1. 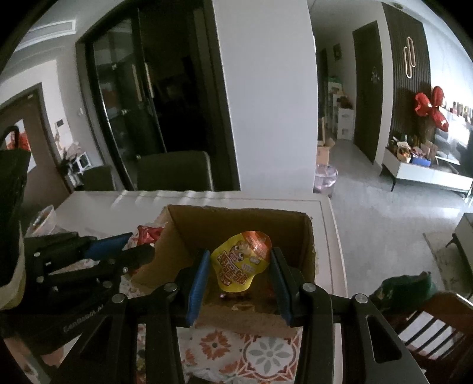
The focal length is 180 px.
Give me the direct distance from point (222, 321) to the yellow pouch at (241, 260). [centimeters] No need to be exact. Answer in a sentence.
Between point (222, 321) and the yellow pouch at (241, 260), the distance is 15 cm.
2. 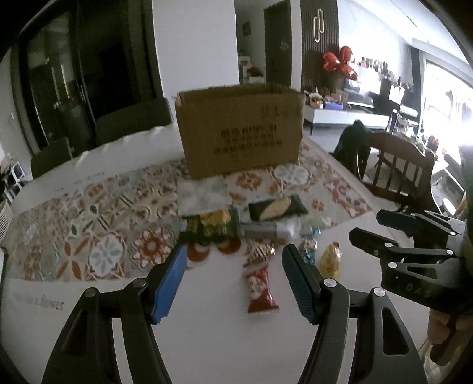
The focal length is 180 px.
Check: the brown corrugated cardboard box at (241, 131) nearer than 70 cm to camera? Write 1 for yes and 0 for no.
1
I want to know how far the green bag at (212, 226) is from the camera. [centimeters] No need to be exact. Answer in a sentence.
From the lens, the green bag at (212, 226) is about 24 cm away.
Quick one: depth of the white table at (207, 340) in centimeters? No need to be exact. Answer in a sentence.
The white table at (207, 340) has a depth from the camera of 15 cm.
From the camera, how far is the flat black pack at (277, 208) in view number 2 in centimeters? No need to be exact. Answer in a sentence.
Seen from the camera, the flat black pack at (277, 208) in view number 2 lies at a depth of 27 cm.
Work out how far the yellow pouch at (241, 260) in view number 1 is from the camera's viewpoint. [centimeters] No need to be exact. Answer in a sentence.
Looking through the camera, the yellow pouch at (241, 260) in view number 1 is about 11 cm away.
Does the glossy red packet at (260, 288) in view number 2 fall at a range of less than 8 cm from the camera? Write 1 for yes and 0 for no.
0
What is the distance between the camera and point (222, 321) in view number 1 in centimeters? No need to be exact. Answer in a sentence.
Measured from the camera, point (222, 321) in view number 1 is 20 cm away.
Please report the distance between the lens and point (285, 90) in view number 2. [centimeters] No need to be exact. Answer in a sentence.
From where the picture was taken, point (285, 90) in view number 2 is about 34 cm away.
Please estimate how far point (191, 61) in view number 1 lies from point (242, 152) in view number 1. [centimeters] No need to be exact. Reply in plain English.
Straight-line distance, point (191, 61) in view number 1 to point (242, 152) in view number 1: 86 cm.
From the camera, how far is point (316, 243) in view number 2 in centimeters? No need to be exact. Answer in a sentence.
Point (316, 243) in view number 2 lies at roughly 22 cm from the camera.
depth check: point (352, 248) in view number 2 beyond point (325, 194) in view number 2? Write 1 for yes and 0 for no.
0
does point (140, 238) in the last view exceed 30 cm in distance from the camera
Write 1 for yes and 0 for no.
0
